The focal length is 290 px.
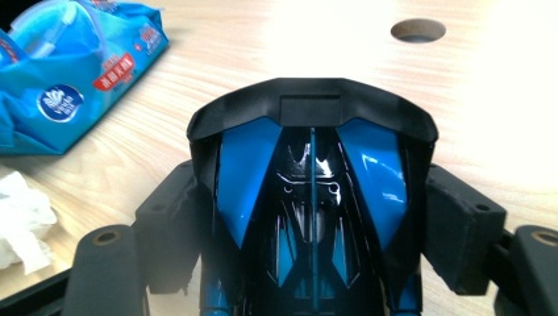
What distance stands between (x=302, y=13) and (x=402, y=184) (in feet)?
1.078

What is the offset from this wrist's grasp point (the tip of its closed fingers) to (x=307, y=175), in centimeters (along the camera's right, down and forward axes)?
(-0.1, -0.2, -3.6)

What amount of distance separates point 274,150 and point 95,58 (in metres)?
0.263

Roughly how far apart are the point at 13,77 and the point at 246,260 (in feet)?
0.853

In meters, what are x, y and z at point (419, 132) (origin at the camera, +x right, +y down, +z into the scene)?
(0.034, -0.006, 0.070)

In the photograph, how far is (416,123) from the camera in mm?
70

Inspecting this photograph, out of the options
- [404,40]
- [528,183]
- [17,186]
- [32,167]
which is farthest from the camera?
[404,40]

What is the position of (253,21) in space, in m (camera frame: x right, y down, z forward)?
(-0.032, -0.170, 0.356)

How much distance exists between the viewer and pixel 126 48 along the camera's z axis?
0.290 m

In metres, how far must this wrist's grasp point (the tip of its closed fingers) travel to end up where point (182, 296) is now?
0.092

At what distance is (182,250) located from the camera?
0.071 meters

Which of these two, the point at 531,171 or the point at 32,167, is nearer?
the point at 531,171

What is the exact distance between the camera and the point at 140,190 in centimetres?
20.3

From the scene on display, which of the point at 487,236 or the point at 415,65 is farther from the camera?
the point at 415,65

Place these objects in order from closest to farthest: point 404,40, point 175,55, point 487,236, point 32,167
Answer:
point 487,236
point 32,167
point 404,40
point 175,55

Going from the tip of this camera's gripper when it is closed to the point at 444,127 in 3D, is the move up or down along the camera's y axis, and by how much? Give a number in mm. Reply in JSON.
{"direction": "up", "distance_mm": 27}

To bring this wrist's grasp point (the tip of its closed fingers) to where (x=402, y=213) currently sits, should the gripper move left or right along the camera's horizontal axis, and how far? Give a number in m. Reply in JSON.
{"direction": "right", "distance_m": 0.023}

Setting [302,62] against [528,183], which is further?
[302,62]

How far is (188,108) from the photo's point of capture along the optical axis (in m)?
0.258

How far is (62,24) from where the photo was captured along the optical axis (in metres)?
0.257

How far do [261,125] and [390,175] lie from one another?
0.035 m

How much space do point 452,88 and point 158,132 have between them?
238 mm

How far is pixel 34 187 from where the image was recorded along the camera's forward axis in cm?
22.4

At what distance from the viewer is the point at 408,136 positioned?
2.75 inches

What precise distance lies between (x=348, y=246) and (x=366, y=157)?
25mm

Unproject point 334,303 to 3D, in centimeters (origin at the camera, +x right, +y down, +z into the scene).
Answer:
(1.5, 3.8, 7.5)

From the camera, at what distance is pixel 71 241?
0.605 feet
